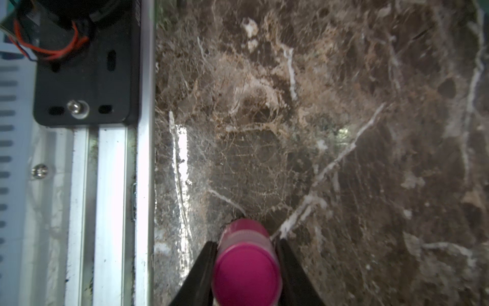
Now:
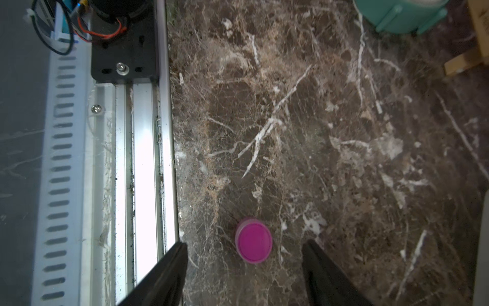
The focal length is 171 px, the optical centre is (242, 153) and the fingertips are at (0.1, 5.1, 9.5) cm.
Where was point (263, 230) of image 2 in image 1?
out of view
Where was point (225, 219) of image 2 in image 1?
out of view
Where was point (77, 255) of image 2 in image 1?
out of view
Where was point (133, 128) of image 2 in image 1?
[97, 197]
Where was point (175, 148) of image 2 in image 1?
[155, 236]
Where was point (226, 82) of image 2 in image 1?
[241, 129]
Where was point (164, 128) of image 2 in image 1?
[140, 203]
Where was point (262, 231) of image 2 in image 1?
out of view
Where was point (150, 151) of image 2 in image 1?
[118, 240]
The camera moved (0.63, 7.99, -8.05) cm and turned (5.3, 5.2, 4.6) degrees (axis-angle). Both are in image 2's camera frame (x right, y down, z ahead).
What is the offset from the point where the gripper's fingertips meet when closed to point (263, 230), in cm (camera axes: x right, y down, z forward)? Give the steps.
In image 1: out of view, so can't triangulate
Depth by eye ≈ 15.7 cm
Right of the camera ≈ 2.0 cm
Down from the camera ≈ 6.6 cm
Offset = (right, down, depth) − fingertips = (2.0, 6.6, 15.7) − (0.1, 5.1, 9.5) = (1.9, 1.5, 6.2) cm
If I closed now, would that point be between the fingertips? no
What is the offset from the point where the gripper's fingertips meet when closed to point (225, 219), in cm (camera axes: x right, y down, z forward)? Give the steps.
In image 1: out of view, so can't triangulate
Depth by eye ≈ 18.6 cm
Right of the camera ≈ -1.9 cm
Down from the camera ≈ 6.7 cm
Offset = (right, down, depth) − fingertips = (-1.9, 6.7, 18.6) − (0.1, 5.1, 9.5) = (-2.0, 1.6, 9.1) cm
If I closed now, would that point be between the fingertips? no
